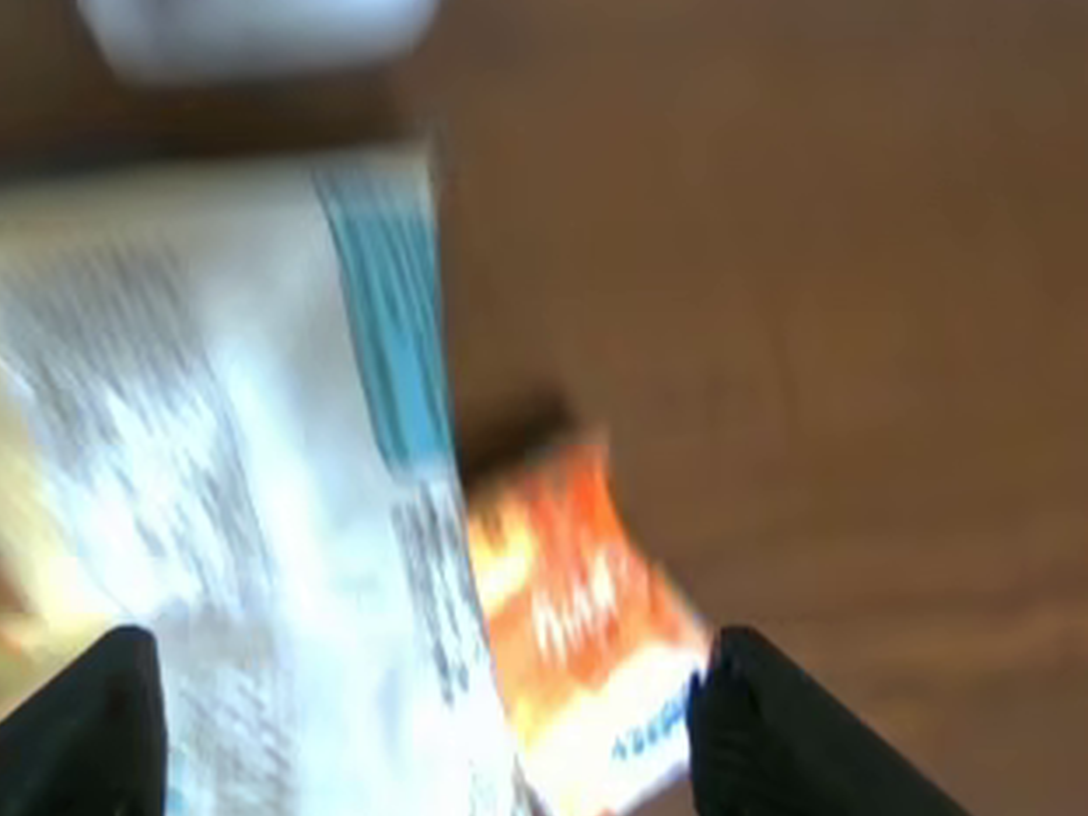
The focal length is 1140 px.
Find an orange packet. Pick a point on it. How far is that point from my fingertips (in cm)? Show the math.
Where the fingertips would meet: at (410, 694), depth ≈ 9.5 cm
Orange packet: at (596, 628), depth ≈ 24.6 cm
Ahead = object depth - fingertip depth = 24.6 - 9.5 = 15.1 cm
Right of the fingertips ≈ 3.9 cm
Down from the fingertips ≈ 3.9 cm
Total distance = √(ahead² + right² + down²) = √(15.1² + 3.9² + 3.9²) = 16.1 cm
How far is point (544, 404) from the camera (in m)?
0.295
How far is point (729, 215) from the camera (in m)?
0.326
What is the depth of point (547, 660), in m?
0.241
